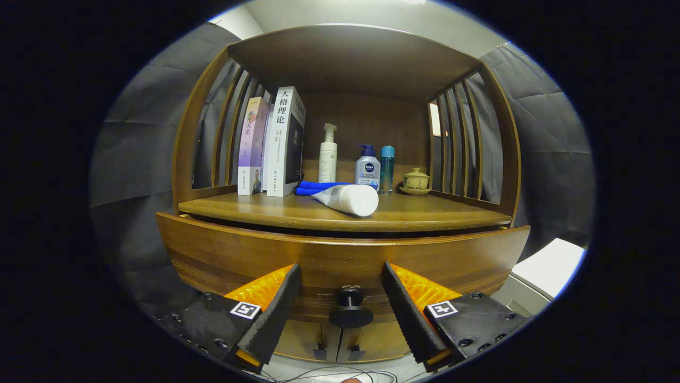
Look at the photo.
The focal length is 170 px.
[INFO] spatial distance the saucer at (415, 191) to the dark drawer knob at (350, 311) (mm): 403
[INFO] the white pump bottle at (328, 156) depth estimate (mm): 408
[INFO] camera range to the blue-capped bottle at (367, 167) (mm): 412
